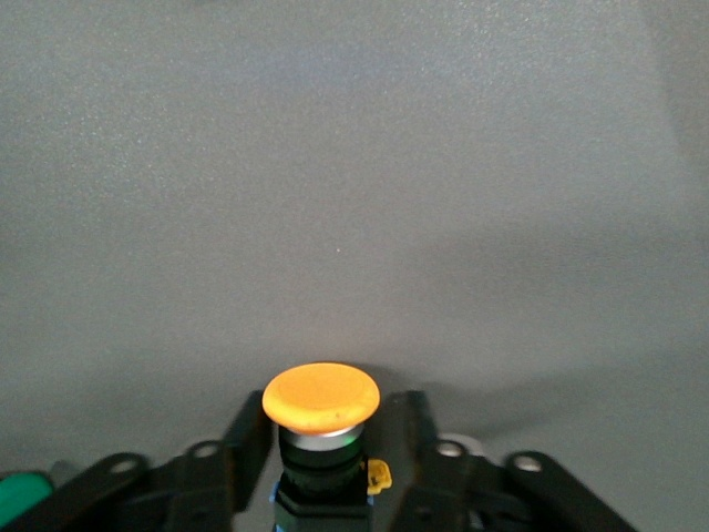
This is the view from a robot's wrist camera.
Question: distance camera the yellow button at x=321, y=399
Use mm. Reply in plain English.
Answer: The camera is separated from the yellow button at x=321, y=399 by 136 millimeters.

Question: Work out how far the point at x=146, y=421 is from the camera's viewpoint. Use mm. Reply in plain English.
Answer: Measured from the camera, the point at x=146, y=421 is 171 millimeters away.

Question: Can you tell how far the point at x=42, y=44 is from the camera? Use mm. Reply in plain English.
Answer: The point at x=42, y=44 has a depth from the camera of 149 millimeters.

Question: Report the depth value at the point at x=266, y=461. Use mm. Reply in plain English.
Answer: The camera is separated from the point at x=266, y=461 by 155 millimeters.

Question: Could you tell me how far apart the yellow button at x=321, y=399 and the point at x=532, y=432 really are? Use mm. Reply in plain English.
Answer: As the crow flies, the yellow button at x=321, y=399 to the point at x=532, y=432 is 91 millimeters.

Question: How far away does the point at x=532, y=432 sit from the point where this was shot? Use mm. Reply in plain English.
Answer: Measured from the camera, the point at x=532, y=432 is 169 millimeters away.

Question: Where along the depth axis is the point at x=504, y=123, counting from the camera? Use mm. Reply in plain English.
Answer: The camera is separated from the point at x=504, y=123 by 151 millimeters.

Question: How far from the camera would you say the point at x=576, y=132 is? Use mm. Reply in plain English.
Answer: The distance from the camera to the point at x=576, y=132 comes out to 151 millimeters.

